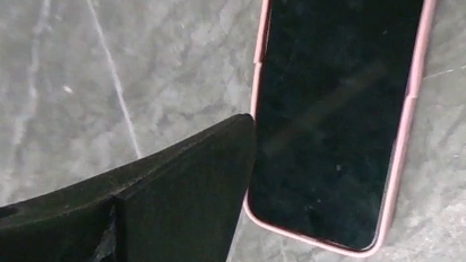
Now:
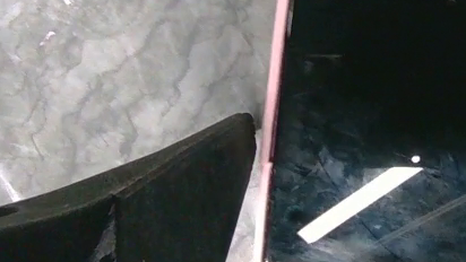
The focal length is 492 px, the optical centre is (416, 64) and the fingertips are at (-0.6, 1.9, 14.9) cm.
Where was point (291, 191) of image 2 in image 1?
[272, 86]
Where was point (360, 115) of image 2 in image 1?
[321, 34]
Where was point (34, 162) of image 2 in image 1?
[131, 60]
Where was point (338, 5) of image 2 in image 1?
out of view
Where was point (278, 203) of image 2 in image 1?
[264, 95]
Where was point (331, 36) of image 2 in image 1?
out of view
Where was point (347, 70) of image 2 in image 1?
[309, 2]
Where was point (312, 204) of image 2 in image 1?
[288, 97]
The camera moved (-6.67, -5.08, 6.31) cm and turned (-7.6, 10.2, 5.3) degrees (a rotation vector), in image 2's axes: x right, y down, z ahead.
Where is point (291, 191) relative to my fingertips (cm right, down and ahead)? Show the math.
Same point in image 1: (272, 86)
Lens distortion: small
Corrected for the turn = (272, 86) rotated by (7.6, -10.2, -5.3) degrees = (170, 38)
Disparity in y = 38 - 191 = -153 px
Pixels from centre = 38 - 64 = -26 px
Depth = (focal length × move down - pixels from centre × move ahead) / disparity = (492 × (-5.08) - (-26) × 6.31) / (-153) = (-2499.36 - (-164.06)) / (-153) = -2335.3 / (-153) = 15.3 cm
Right of the camera = (x - centre x) × depth / focal length = (291 - 416) × 15.3 / 492 = -3.9 cm
Down from the camera = (y - centre y) × depth / focal length = (191 - 64) × 15.3 / 492 = 3.9 cm
From the fingertips = (right, down, depth) - fingertips = (-3.9, 3.9, 15.3) - (-0.6, 1.9, 14.9) = (-3.3, 2.0, 0.4) cm
Would closing now pinch that exact spot? maybe
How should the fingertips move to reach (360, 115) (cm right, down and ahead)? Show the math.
Same point in image 1: (321, 34)
Lens distortion: small
Corrected for the turn = (321, 34) rotated by (7.6, -10.2, -5.3) degrees = (218, -22)
Disparity in x = 218 - 360 = -142 px
Pixels from centre = 218 - 416 = -198 px
Depth = (focal length × move right - pixels from centre × move ahead) / disparity = (492 × (-6.67) - (-198) × 6.31) / (-142) = (-3281.64 - (-1249.38)) / (-142) = -2032.26 / (-142) = 14.3 cm
Right of the camera = (x - centre x) × depth / focal length = (360 - 416) × 14.3 / 492 = -1.6 cm
Down from the camera = (y - centre y) × depth / focal length = (115 - 64) × 14.3 / 492 = 1.5 cm
From the fingertips = (right, down, depth) - fingertips = (-1.6, 1.5, 14.3) - (-0.6, 1.9, 14.9) = (-1.0, -0.4, -0.6) cm
Would closing now pinch that exact spot? yes
